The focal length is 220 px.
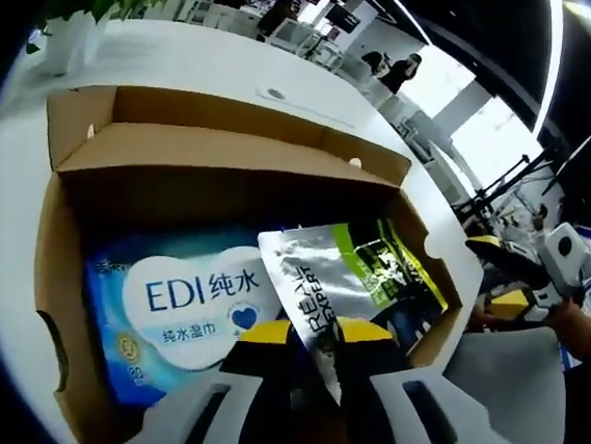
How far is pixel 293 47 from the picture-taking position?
2.076 metres

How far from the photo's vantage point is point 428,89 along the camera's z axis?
3.847 metres

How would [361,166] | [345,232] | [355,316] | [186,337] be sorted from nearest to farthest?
[186,337], [355,316], [345,232], [361,166]

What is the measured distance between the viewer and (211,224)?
0.147 m

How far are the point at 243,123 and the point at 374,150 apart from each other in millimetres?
167

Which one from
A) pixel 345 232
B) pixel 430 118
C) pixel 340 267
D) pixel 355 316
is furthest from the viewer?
pixel 430 118

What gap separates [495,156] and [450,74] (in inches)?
89.22

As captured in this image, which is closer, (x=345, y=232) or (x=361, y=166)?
(x=345, y=232)

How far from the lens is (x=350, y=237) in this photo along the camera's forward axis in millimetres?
175

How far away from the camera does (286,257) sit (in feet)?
0.441

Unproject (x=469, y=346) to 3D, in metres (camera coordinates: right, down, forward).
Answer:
(0.321, 0.238, 0.263)

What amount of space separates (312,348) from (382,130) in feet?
2.643

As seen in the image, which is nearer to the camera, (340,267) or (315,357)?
(315,357)

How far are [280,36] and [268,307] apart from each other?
9.117 ft

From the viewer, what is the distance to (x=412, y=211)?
211 millimetres

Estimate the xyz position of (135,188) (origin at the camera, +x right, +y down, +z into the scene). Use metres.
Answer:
(-0.082, -0.017, 0.089)

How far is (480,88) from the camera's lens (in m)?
2.929

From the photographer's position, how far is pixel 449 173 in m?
1.783

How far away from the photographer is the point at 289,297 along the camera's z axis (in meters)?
0.119

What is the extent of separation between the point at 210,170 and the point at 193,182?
12 mm

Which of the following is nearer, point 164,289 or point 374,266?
point 164,289

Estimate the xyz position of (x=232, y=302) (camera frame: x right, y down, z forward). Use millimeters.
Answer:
(-40, 49, 127)

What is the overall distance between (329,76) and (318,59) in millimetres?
3708
